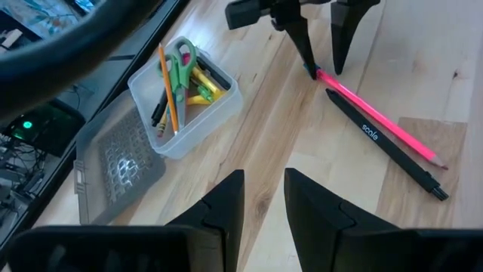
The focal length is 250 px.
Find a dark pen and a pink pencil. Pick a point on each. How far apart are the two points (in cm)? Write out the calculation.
Dark pen: pixel (419, 174), depth: about 18.5 cm
Pink pencil: pixel (403, 135), depth: about 20.7 cm
Gap across the image: about 3.0 cm
Depth gap = 20.7 - 18.5 = 2.2 cm
Distance = sqrt(gap across the image^2 + depth gap^2) = sqrt(3.0^2 + 2.2^2) = 3.7 cm
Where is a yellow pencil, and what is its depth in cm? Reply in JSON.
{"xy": [173, 112], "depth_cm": 34.0}
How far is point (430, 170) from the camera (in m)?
0.19
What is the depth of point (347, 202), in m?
0.07
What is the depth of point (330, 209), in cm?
6.8
